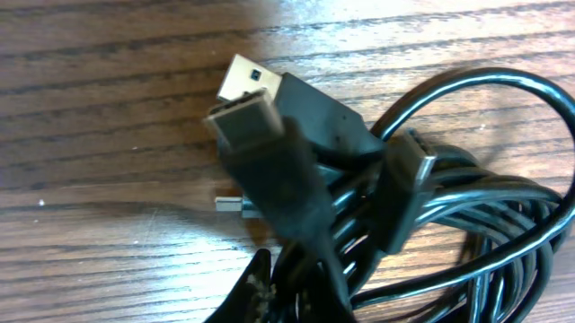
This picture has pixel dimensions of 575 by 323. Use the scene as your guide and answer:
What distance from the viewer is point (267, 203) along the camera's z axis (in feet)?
0.207

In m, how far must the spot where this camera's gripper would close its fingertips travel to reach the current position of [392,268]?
0.051

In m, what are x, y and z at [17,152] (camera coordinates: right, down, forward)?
(-0.067, -0.002, 0.071)

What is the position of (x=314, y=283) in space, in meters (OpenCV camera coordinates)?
(0.006, 0.029, 0.070)

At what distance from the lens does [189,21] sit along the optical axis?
0.068 meters

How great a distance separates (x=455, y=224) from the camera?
0.101 meters

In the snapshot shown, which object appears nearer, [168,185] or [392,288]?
[168,185]

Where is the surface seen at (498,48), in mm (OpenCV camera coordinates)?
(64, -35, 88)

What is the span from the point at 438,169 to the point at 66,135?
4.20 inches

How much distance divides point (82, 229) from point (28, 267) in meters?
0.021

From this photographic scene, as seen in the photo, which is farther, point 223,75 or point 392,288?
point 392,288

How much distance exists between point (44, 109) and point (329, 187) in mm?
75

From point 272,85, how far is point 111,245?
0.068 m

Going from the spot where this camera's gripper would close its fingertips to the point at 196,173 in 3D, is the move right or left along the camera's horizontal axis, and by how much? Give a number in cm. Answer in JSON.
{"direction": "left", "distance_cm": 2.5}

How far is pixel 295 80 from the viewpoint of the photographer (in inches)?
2.95

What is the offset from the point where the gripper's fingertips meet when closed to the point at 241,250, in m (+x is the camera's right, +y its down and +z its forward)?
(-0.015, -0.004, 0.004)

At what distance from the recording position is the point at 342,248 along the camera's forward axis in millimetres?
92

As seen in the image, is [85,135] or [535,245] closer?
[85,135]

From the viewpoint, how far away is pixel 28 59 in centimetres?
6.4

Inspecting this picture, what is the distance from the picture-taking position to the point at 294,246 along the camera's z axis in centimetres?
8.4

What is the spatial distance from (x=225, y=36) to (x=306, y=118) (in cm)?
2.9

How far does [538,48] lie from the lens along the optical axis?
0.091m

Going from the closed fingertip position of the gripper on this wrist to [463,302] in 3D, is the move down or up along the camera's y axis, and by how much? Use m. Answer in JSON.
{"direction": "down", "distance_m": 0.032}

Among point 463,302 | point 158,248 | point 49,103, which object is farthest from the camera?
point 463,302

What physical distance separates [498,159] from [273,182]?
0.093 m

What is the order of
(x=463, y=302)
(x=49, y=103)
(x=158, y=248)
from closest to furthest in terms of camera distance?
1. (x=49, y=103)
2. (x=158, y=248)
3. (x=463, y=302)

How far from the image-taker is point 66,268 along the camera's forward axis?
0.287ft
